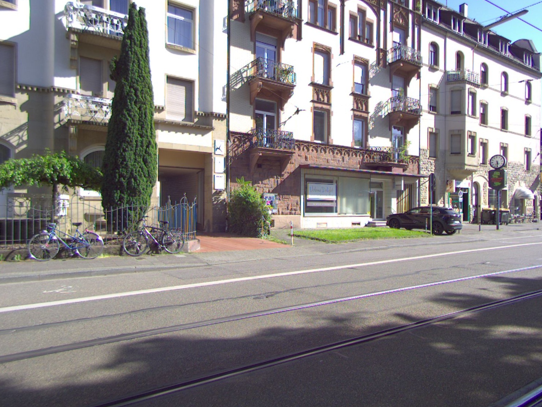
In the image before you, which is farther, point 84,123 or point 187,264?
point 84,123

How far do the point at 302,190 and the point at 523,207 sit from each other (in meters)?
29.2

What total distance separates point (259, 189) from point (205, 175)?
2950 mm

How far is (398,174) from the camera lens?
25822mm

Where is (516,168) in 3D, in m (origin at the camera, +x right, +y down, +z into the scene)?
(24.84, -3.45, 37.37)

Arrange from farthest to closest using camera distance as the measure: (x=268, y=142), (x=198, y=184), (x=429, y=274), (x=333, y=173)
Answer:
(x=333, y=173) → (x=268, y=142) → (x=198, y=184) → (x=429, y=274)

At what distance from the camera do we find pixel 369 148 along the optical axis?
24890 millimetres

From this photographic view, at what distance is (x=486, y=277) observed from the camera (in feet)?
25.6

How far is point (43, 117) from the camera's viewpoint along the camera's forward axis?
14242 millimetres

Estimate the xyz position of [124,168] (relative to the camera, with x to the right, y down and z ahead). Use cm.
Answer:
(-438, -100, 1068)

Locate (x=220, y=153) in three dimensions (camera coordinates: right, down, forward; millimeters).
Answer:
(-2593, -2431, 18372)

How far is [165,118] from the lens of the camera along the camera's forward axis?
55.9 feet

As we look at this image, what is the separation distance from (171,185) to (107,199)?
14062mm

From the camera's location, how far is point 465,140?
29.9 meters

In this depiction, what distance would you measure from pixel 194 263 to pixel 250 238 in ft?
16.5

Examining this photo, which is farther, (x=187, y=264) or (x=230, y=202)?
(x=230, y=202)

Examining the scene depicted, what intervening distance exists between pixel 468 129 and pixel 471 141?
1050mm

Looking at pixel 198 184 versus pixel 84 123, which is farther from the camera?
pixel 198 184

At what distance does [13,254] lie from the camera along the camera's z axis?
8.76 meters

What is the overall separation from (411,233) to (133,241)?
13.7 m

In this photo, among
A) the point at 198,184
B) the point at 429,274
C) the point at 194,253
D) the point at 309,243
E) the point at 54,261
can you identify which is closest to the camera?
the point at 429,274

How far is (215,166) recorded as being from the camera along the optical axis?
18.3 metres

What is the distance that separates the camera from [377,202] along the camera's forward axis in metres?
26.9
